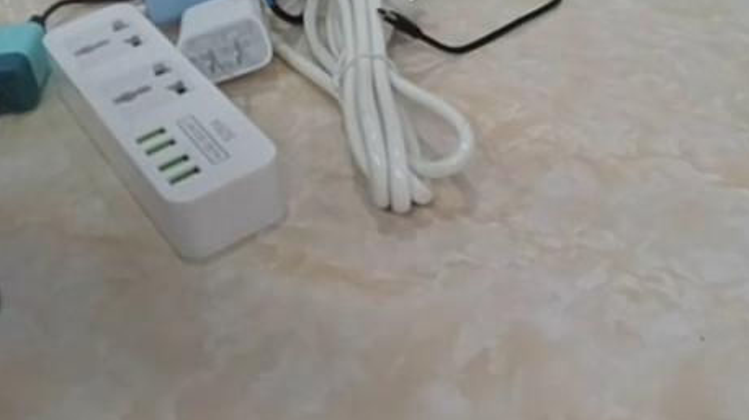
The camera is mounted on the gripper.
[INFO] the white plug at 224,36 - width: 4.0 centimeters
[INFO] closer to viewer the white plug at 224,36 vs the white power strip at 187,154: the white power strip
